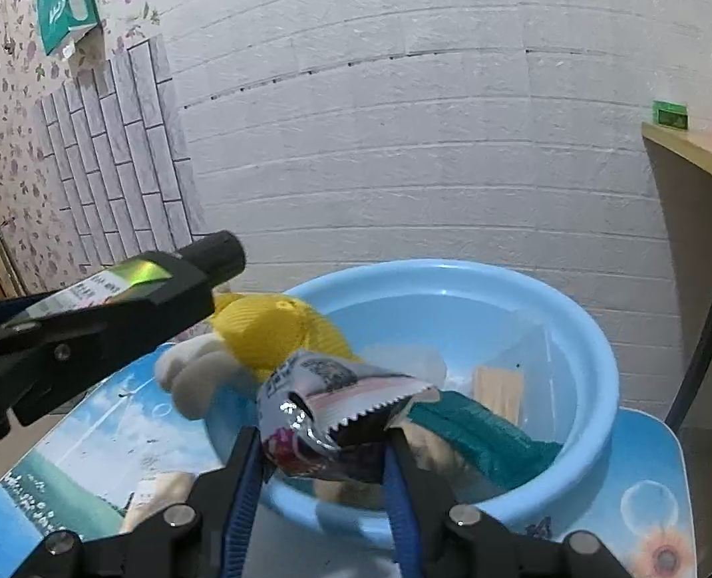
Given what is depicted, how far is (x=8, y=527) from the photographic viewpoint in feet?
0.70

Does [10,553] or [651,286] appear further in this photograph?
[651,286]

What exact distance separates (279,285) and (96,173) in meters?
0.63

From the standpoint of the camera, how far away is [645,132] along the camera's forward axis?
0.50 meters

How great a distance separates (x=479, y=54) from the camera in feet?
1.84

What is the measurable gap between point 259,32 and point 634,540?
866mm

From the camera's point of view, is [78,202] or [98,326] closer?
[98,326]

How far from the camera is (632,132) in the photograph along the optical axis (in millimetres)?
525

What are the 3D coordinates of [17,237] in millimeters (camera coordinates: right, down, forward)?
(-1379, -260, 1252)

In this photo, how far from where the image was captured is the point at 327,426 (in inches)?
4.21

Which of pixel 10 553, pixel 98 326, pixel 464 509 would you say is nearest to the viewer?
pixel 464 509

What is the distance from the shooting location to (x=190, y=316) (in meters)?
0.14

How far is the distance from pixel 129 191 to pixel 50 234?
54.1cm

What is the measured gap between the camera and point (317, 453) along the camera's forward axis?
10.6 centimetres

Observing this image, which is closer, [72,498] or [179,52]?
[72,498]

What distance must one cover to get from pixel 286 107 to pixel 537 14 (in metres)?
0.48

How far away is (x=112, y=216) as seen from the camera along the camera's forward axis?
100.5 centimetres

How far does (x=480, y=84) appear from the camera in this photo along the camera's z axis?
0.59m

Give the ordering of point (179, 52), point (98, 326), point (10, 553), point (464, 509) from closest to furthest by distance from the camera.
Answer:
point (464, 509)
point (98, 326)
point (10, 553)
point (179, 52)

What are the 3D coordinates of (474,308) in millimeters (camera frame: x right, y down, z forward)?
(98, 15, 328)

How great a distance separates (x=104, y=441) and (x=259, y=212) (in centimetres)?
61.2

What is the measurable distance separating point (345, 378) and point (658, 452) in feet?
0.93

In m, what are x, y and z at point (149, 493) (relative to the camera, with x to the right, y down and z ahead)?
(-0.146, 0.143, 0.236)
